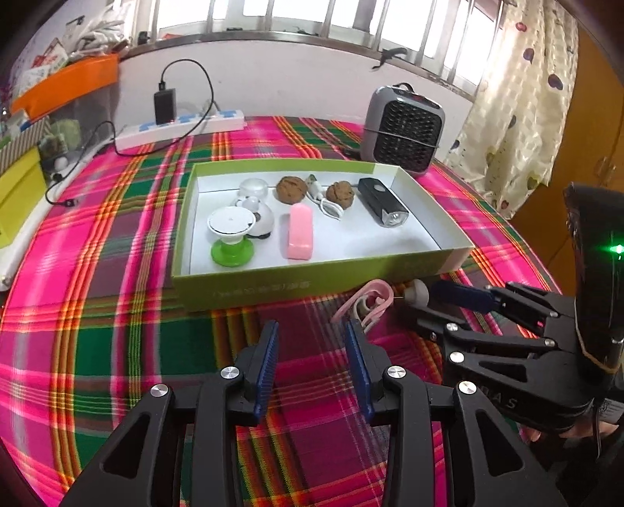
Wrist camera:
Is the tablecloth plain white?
No, the tablecloth has a colourful plaid pattern.
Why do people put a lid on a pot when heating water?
A lid keeps heat in, so the water boils faster.
Quick check: how far is the green-footed white cup seen at <230, 234> from the pink case seen at <300, 230>? Report lengths in millimetres. Digits only.
52
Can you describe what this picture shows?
Black robot grippers face a table with a bright plaid cloth, where a shallow open box holds several small items, with a power strip and a small heater-like device behind it.
What distance separates point <274, 415> from the camera? Report lengths in millimetres. Digits only.
110
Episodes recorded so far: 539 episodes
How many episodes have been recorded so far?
So far, 539 episodes have been recorded.
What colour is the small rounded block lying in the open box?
Pink
